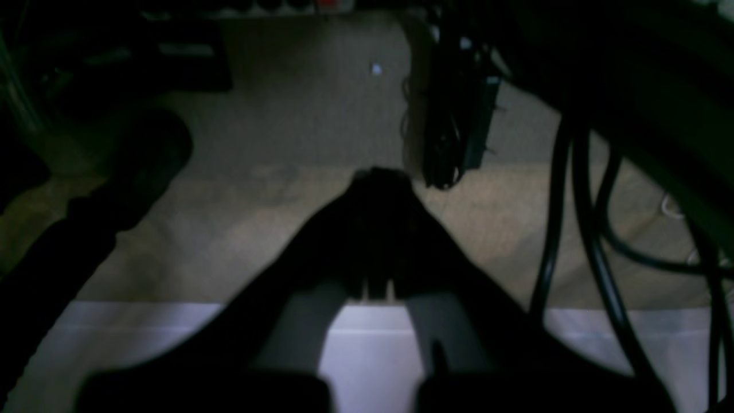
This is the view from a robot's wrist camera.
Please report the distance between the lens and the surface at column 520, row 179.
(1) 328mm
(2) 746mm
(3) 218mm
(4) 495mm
(2) 746mm
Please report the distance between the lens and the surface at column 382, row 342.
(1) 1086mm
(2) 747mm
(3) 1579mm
(1) 1086mm
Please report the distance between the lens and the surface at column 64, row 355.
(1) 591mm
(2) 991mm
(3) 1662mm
(2) 991mm
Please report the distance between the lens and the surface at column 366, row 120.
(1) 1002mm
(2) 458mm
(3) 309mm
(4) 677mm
(4) 677mm
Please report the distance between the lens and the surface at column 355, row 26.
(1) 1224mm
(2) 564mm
(2) 564mm
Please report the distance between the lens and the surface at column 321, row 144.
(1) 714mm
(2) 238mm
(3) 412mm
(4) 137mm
(1) 714mm
